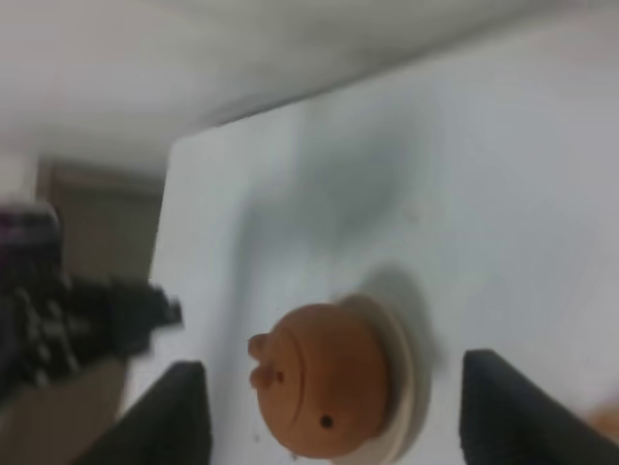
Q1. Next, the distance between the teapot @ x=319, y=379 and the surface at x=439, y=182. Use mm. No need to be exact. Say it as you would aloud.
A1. One hundred forty millimetres

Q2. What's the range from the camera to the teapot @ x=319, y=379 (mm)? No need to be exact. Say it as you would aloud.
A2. Three hundred thirty-five millimetres

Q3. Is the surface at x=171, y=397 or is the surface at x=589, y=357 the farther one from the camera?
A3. The surface at x=589, y=357

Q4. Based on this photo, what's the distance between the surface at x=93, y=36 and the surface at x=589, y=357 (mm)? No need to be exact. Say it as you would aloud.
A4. Four hundred seventy-one millimetres

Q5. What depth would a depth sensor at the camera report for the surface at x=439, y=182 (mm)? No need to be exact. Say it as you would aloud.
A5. Three hundred sixty-three millimetres

